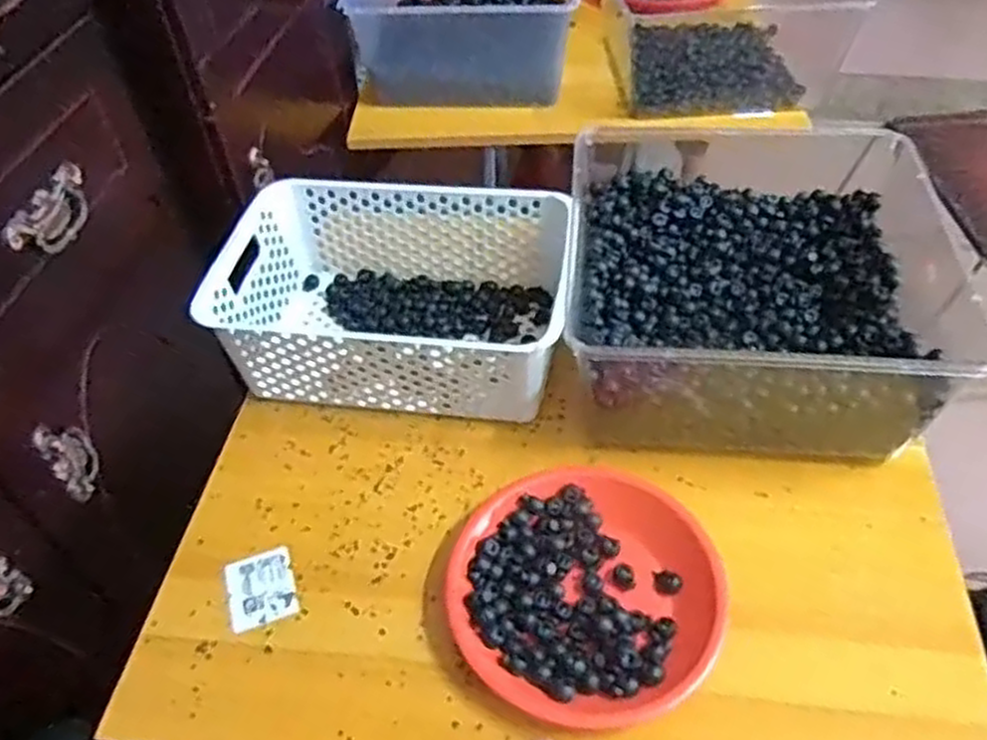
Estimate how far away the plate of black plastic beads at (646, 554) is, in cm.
57.0
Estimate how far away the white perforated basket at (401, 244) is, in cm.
72.6
